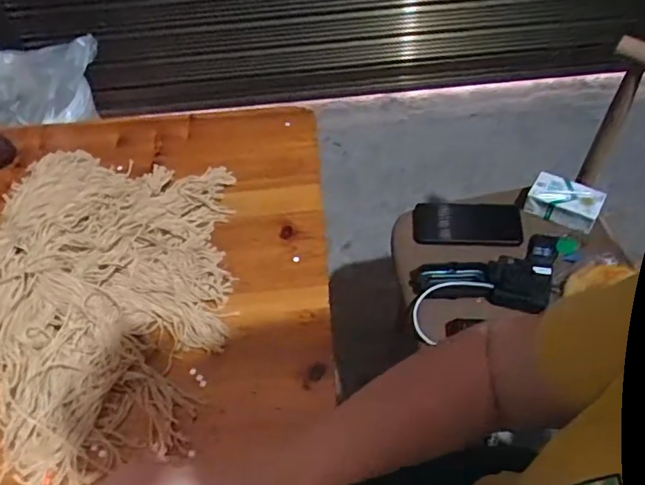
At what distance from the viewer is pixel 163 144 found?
0.60 metres

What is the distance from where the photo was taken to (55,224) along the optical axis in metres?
0.49

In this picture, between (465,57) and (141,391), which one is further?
(465,57)

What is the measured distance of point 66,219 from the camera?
49.9 cm

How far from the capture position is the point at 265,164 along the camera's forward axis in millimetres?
577

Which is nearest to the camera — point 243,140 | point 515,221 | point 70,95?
point 243,140

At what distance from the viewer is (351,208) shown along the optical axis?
4.800 feet

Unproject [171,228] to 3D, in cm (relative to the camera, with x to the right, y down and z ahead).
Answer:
(-14.8, -1.4, 52.4)

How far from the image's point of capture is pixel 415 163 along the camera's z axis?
5.327 ft

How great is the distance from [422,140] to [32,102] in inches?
41.29

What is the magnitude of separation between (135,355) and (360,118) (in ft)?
4.42

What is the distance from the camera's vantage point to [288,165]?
57.3 centimetres

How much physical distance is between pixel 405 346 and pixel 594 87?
112.9 cm

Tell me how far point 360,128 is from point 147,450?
1.35m

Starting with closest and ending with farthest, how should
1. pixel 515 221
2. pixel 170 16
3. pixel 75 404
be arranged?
pixel 75 404 < pixel 515 221 < pixel 170 16

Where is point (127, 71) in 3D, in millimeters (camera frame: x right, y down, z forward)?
(-584, -513, 1607)

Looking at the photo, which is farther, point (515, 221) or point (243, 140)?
point (515, 221)

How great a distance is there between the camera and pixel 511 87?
5.513 ft

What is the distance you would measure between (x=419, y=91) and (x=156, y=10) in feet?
2.65

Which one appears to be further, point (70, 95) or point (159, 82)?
point (159, 82)

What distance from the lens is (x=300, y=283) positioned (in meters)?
0.49

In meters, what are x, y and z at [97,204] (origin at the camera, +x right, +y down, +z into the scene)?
(-0.219, -0.037, 0.522)

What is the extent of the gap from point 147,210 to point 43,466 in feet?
0.77
